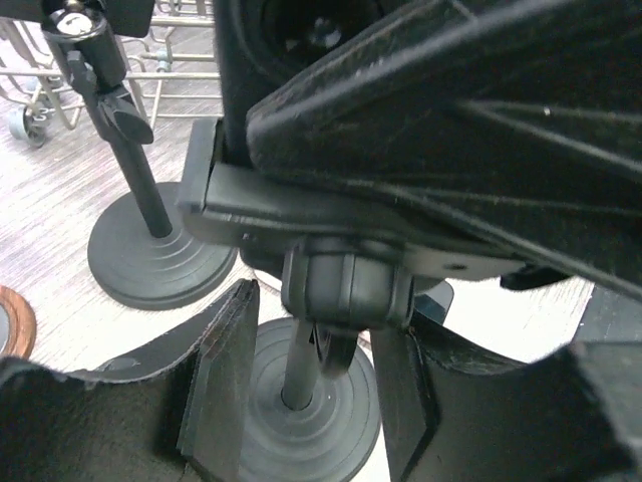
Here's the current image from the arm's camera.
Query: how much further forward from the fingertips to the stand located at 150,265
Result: 3.5 in
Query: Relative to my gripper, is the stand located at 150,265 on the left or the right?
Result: left
